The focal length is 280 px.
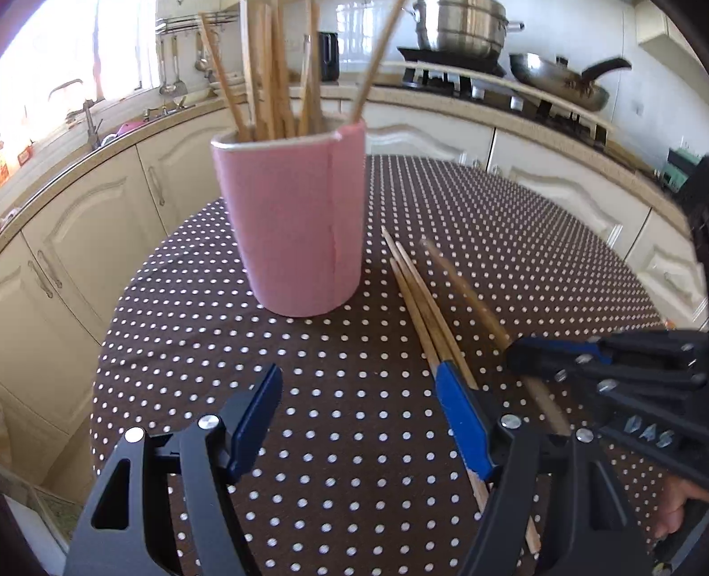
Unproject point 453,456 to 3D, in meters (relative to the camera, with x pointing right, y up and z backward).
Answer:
(0.049, -0.084, -0.112)

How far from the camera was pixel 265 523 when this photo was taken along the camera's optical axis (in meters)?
0.088

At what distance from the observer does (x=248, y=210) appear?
0.124 metres

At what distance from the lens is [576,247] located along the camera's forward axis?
0.803 feet

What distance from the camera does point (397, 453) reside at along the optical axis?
116 millimetres

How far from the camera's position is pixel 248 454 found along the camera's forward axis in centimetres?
6.9

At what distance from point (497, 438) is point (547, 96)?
2.430 feet

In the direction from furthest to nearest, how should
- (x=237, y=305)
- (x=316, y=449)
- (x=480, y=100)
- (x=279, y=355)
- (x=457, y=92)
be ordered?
1. (x=457, y=92)
2. (x=480, y=100)
3. (x=237, y=305)
4. (x=279, y=355)
5. (x=316, y=449)

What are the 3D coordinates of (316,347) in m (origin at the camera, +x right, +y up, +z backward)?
(-0.022, -0.035, -0.159)

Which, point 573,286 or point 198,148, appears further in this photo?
point 198,148

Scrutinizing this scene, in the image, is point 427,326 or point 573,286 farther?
point 573,286

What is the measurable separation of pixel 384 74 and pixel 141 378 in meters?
1.186

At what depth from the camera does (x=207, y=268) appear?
0.684 feet

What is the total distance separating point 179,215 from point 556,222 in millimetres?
985

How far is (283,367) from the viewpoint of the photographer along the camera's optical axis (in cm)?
14.9

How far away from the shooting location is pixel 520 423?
67mm

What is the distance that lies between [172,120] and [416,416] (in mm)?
929

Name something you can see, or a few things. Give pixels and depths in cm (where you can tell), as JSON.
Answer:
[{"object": "frying pan", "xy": [561, 81]}, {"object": "pink cup", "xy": [292, 219], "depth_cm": 12.6}, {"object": "steel pot", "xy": [463, 27]}]
